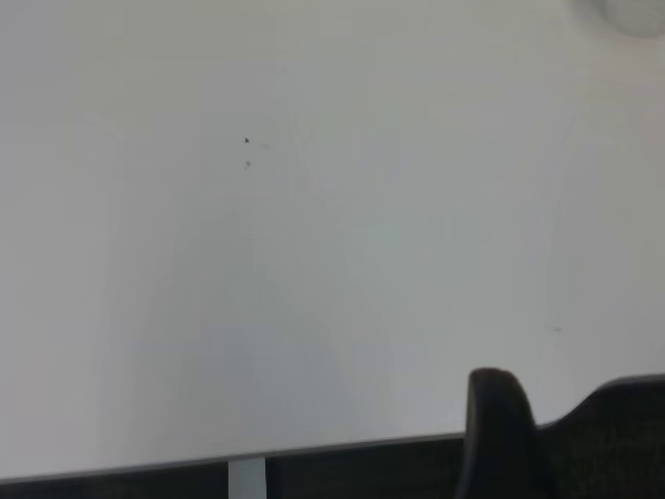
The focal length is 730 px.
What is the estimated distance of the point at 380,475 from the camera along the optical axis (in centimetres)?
148.5

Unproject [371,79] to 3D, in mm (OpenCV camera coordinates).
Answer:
(32, -139, 594)

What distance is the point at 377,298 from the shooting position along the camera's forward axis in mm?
512

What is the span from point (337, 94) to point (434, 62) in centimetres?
8.6

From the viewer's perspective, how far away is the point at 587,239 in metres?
0.52

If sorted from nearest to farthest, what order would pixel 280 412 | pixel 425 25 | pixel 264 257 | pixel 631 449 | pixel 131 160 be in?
1. pixel 280 412
2. pixel 264 257
3. pixel 131 160
4. pixel 425 25
5. pixel 631 449

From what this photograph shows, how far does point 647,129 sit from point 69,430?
0.47 meters

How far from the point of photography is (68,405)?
48.9cm

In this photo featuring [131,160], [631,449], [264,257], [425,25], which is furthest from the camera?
[631,449]

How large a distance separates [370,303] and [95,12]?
13.84 inches

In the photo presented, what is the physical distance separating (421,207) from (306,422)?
0.18 meters

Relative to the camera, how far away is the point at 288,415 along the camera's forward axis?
480 mm

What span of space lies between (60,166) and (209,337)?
186 millimetres

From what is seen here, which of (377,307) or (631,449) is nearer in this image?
(377,307)

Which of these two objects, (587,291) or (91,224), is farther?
(91,224)

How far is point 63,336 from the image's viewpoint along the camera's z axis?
51.0 cm

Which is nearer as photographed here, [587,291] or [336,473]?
[587,291]

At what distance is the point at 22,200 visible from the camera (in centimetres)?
55.7

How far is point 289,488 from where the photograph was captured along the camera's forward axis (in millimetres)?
1487

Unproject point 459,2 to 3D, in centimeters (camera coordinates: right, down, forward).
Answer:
(10.9, -21.0, 62.3)

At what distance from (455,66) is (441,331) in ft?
0.75

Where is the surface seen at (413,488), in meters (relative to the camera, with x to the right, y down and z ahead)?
(0.164, 0.485, 1.472)

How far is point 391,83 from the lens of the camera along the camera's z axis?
1.938 ft
